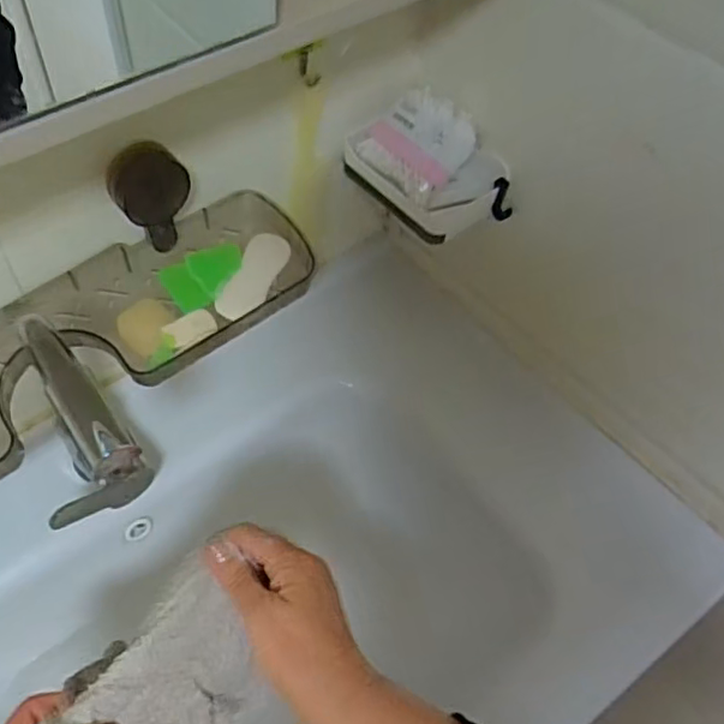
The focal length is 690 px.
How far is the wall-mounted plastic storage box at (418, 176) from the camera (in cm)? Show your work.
Edge pixels: (406, 94), (504, 221)
Real size ~ 14.1 cm
Size in pixels = sqrt((504 - 406)**2 + (221 - 94)**2) = 160 px
Depth = focal length * real size / size in pixels = 690 * 14.1 / 160 = 60.8 cm
